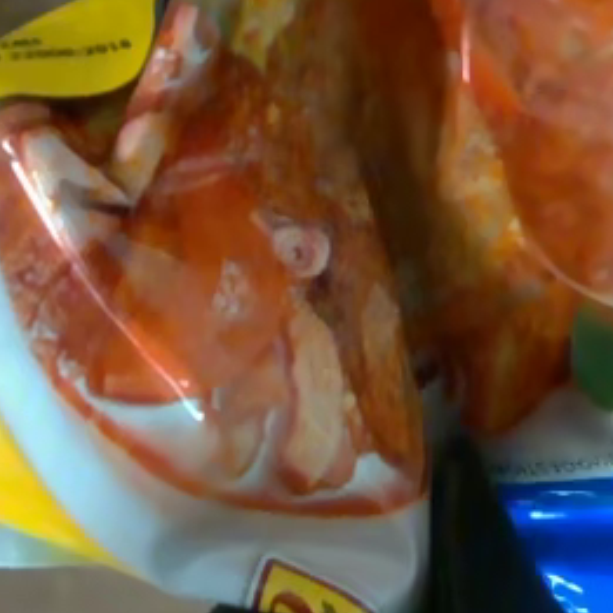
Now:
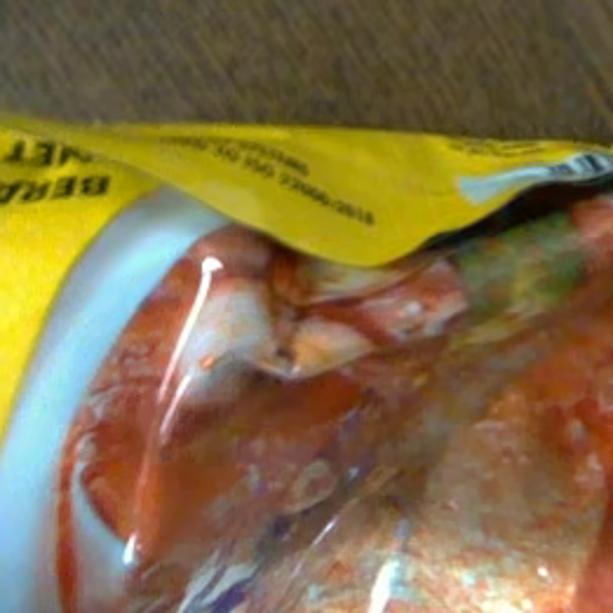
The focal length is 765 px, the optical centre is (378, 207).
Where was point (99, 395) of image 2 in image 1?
moved
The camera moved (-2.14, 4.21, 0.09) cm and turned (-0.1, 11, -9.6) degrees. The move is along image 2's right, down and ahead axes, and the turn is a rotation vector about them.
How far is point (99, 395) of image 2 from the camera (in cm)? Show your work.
In image 1: it moved, so can't triangulate
Estimated depth: about 6.3 cm
